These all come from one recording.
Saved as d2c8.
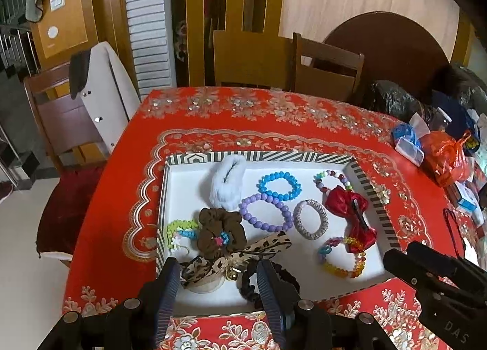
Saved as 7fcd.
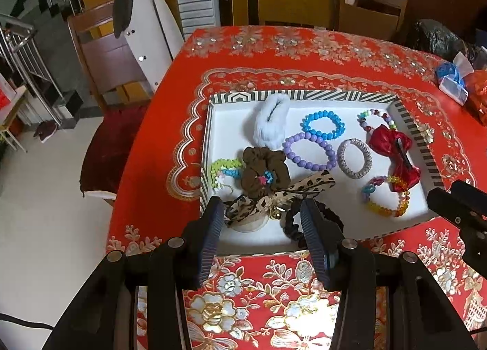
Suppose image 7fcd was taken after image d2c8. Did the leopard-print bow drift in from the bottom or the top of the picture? the bottom
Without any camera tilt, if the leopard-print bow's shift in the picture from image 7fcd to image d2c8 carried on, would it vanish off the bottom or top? bottom
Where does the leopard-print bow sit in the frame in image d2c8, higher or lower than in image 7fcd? lower
